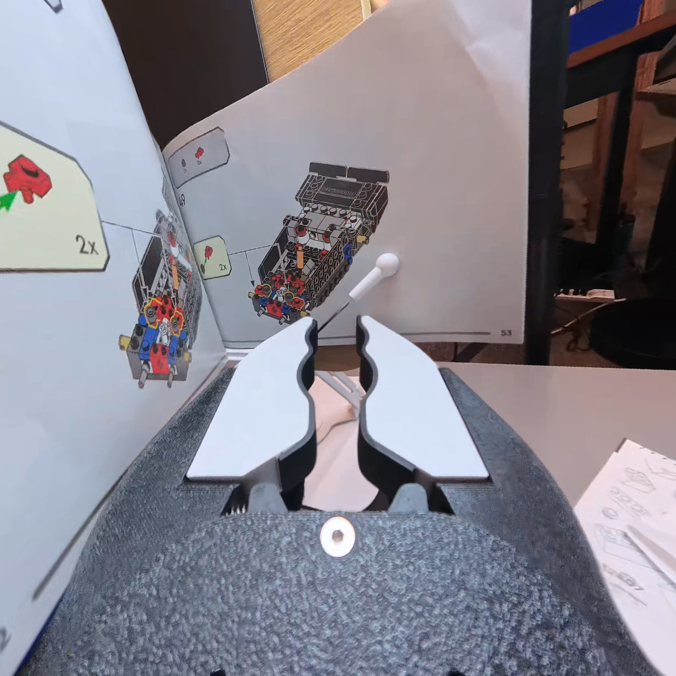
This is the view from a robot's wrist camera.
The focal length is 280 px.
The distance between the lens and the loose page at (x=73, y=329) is 8.6 cm.
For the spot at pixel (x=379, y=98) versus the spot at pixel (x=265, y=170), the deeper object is the spot at pixel (x=265, y=170).
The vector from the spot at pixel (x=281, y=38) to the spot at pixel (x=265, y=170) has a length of 5.1 cm.
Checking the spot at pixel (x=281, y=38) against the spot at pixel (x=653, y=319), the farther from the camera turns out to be the spot at pixel (x=653, y=319).
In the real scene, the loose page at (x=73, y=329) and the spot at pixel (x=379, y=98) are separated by 13.1 cm, point to point.
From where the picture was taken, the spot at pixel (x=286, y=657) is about 3.8 cm away.
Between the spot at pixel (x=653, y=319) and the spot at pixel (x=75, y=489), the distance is 161.2 cm.
